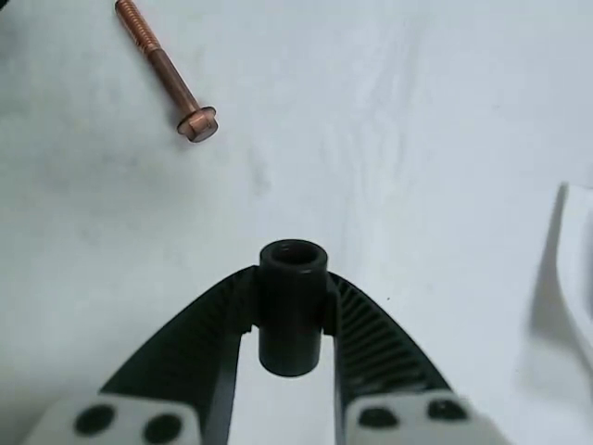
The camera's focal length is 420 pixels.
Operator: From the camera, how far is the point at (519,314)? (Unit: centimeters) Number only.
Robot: 23.2
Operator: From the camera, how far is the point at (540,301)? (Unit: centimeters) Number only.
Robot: 23.4
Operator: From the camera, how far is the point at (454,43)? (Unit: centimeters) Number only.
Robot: 22.6
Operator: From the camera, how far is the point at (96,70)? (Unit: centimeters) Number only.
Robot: 19.8
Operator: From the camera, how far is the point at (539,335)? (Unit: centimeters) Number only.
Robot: 23.4
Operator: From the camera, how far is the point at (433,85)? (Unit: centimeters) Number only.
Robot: 22.4
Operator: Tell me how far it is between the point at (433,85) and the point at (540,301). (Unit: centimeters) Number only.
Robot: 13.3
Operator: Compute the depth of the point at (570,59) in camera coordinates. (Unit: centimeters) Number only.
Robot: 23.7
